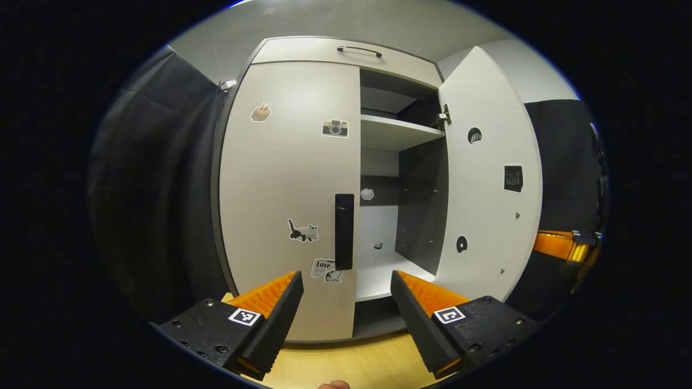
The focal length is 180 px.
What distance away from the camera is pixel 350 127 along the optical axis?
0.996 feet

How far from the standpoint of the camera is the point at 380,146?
1.899 feet

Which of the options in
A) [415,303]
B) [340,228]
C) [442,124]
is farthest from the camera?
[442,124]

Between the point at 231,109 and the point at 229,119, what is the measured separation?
27 mm

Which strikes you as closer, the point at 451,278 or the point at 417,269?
the point at 451,278

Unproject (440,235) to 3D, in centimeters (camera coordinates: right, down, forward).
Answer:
(26.6, 13.2, 43.5)

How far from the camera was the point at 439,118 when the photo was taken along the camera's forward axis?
15.35 inches

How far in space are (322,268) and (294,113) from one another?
12.97 inches

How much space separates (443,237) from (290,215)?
15.70 inches

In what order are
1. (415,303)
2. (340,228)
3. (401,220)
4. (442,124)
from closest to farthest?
1. (415,303)
2. (340,228)
3. (442,124)
4. (401,220)

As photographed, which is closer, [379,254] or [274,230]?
[274,230]

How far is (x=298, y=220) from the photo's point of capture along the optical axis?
0.289 metres

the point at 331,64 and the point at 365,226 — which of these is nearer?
the point at 331,64

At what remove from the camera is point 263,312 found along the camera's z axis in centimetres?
7.3

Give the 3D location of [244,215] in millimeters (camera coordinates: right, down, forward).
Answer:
(-174, 40, 265)

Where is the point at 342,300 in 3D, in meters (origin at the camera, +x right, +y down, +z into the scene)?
(-0.008, 0.260, 0.319)

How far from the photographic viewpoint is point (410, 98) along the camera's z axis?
478mm

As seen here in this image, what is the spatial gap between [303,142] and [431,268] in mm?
523

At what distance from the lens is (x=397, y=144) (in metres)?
0.553

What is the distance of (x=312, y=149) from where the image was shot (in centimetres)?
29.0

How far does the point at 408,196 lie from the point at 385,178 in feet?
0.380

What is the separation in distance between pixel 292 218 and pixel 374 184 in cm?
41.6

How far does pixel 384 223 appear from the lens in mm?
667
